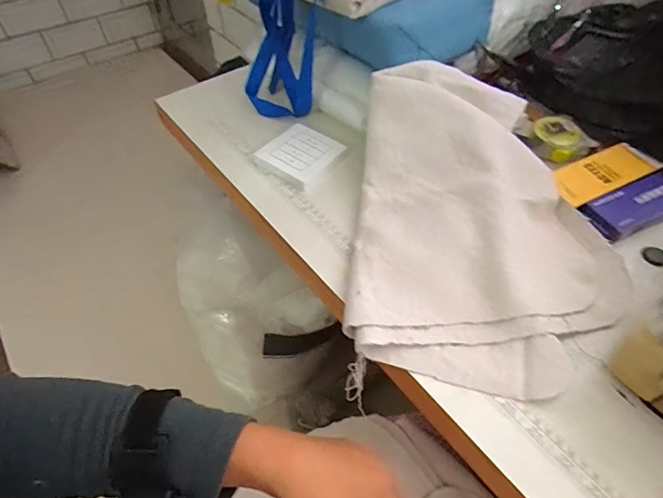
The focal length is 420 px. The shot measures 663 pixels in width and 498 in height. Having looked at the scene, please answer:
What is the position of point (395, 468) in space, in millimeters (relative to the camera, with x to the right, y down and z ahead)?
(67, 227, 435)

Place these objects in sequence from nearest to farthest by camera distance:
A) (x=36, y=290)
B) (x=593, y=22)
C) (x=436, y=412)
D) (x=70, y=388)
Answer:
(x=70, y=388), (x=436, y=412), (x=593, y=22), (x=36, y=290)

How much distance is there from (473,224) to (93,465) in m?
0.366

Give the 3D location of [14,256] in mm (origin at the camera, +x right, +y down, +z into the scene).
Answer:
(-1244, 28, 1644)

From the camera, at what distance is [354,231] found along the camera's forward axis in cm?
44.4

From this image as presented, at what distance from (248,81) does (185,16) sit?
6.835 ft

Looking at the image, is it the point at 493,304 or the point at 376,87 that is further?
the point at 376,87

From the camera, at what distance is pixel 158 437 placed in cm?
27.5

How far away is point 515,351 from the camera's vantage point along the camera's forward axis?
0.357 metres

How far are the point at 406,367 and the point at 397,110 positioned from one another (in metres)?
0.273

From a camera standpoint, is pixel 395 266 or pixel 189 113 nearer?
pixel 395 266

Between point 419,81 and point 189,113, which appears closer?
point 419,81

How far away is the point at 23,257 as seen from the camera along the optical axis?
5.458ft

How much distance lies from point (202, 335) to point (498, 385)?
2.198 feet

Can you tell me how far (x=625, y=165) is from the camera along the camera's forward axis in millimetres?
484

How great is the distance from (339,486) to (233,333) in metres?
0.609

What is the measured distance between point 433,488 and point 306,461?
0.694 feet

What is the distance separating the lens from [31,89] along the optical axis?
2.205 m

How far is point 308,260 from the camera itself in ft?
1.435

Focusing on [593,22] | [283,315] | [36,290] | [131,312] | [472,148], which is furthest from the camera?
[131,312]

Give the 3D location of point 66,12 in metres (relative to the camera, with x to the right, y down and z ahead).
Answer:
(-1.292, -1.151, 2.044)

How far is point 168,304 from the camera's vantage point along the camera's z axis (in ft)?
6.615

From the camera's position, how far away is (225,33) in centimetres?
169.9
